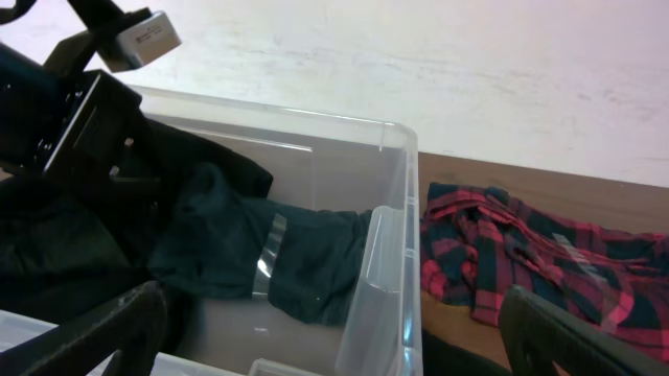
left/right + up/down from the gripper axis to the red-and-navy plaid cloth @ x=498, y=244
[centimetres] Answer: right: 14.9 and down: 10.3
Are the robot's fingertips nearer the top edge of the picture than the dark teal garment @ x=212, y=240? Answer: no
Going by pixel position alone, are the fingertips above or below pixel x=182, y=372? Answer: above
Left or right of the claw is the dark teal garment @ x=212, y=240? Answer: left
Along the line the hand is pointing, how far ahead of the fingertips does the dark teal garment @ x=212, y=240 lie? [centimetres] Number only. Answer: 15.5
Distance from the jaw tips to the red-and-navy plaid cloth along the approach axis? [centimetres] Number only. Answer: 18.4
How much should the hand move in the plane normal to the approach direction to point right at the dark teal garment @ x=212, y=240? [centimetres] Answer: left: 9.5 and down: 8.0
